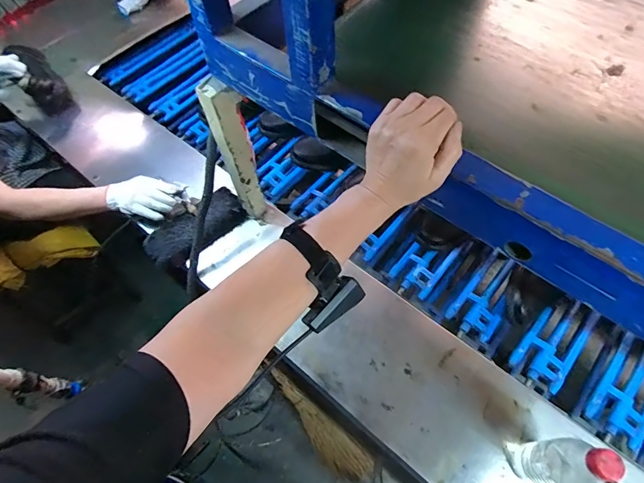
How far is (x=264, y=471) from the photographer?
1267mm

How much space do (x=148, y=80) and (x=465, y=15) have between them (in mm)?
920

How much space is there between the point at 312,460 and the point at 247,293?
45.36 inches

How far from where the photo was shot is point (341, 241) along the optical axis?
1.330ft

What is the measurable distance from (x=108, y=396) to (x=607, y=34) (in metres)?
0.674

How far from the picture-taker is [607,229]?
0.364 meters

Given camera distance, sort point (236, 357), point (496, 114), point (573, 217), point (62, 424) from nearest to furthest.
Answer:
point (62, 424)
point (236, 357)
point (573, 217)
point (496, 114)

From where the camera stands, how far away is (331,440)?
47.51 inches

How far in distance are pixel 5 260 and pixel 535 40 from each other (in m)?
1.280

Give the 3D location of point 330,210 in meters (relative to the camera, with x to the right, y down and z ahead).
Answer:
(0.009, -0.033, 0.420)

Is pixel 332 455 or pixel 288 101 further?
pixel 332 455

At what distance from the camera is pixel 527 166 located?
43.6 cm

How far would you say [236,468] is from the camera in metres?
1.253

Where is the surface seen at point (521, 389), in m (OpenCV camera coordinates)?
(0.349, 0.258, 0.690)

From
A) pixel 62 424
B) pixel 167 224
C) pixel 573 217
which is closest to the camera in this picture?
pixel 62 424

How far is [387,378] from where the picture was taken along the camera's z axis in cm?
70.1

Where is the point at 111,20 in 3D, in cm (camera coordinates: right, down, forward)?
(-71.0, -74.7, 133.5)

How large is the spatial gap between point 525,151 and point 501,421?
0.456 m

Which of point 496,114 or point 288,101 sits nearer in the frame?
point 496,114

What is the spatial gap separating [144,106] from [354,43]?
71.8 cm

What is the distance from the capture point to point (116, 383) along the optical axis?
0.276 meters

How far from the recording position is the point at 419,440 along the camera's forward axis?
0.647m

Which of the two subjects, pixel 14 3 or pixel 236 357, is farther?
pixel 14 3
